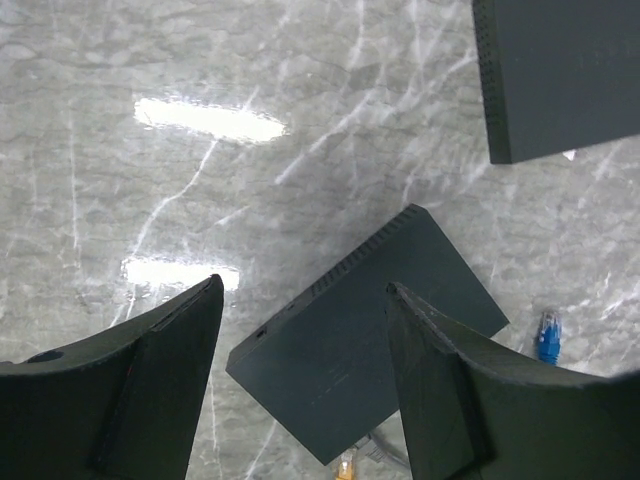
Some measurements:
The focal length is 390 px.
Query: Point (277, 29) is how far from point (227, 463)? Measure in centimetres. Round it.
Result: approximately 30 cm
Query: What's the extra depth of point (227, 463) beyond point (604, 131)? Measure in centimetres. Round it.
Result: approximately 5 cm
Query: the camera and point (412, 233) less than 10 cm apart? Answer yes or no.
Result: no
Query: Not the pixel distance, the real one: how far is point (412, 233) from point (429, 298)? Measure in centimetres. Round it.
Result: approximately 4 cm
Query: Point (344, 141) from point (567, 361), distance? Measure in centimetres. Round it.
Result: approximately 24 cm
